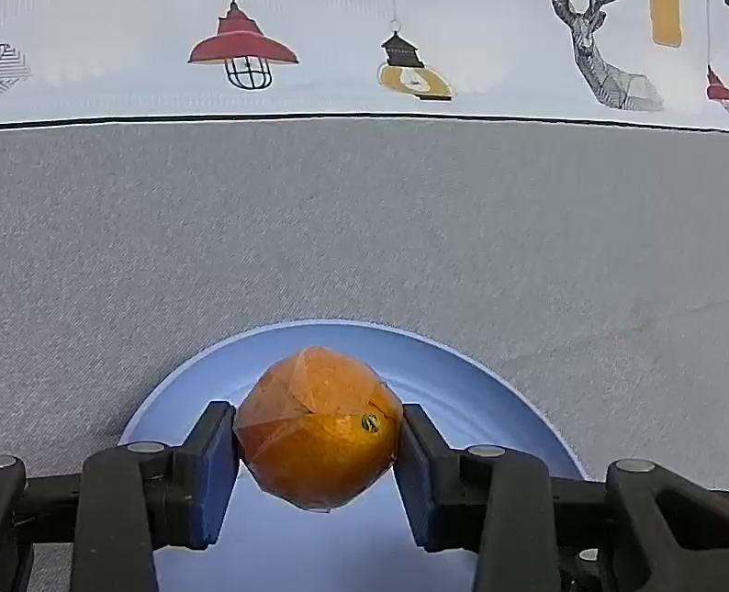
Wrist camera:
Tell me how far into the scene point 431,254 sits, measured from the camera. Measure in inches. Roughly is fine. -> 16 in.
how far past point 363,192 is point 378,53, depth-wise
Measure in inches. Roughly is fine. -> 4 in.
I'm checking: point 659,528 further than 1 in from the camera? (yes/no) -> Yes.
how far point 602,154 from point 431,254
Measure in inches. Roughly is fine. -> 10 in.
Please report the distance between the lens and point 211,487. Measure in inches. Roughly is fine. -> 4 in.
From the camera's point of view, is point 602,154 more than 9 in away? (yes/no) -> Yes.
